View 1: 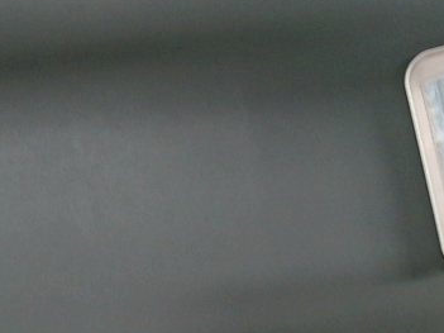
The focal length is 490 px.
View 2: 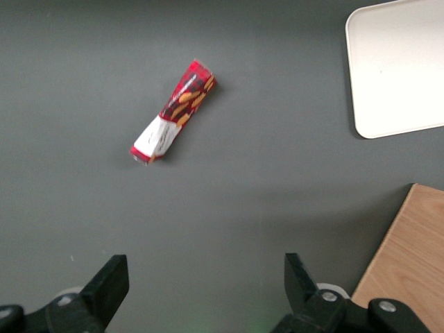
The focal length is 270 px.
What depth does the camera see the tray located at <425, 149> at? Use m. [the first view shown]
Roughly 0.626 m from the viewpoint.
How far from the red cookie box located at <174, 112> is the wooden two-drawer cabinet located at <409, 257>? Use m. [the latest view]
Looks like 0.547 m.
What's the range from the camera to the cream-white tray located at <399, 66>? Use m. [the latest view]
About 0.562 m.
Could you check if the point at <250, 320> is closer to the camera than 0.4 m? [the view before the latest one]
No.
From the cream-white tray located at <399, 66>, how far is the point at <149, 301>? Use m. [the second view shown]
My estimate is 0.786 m.
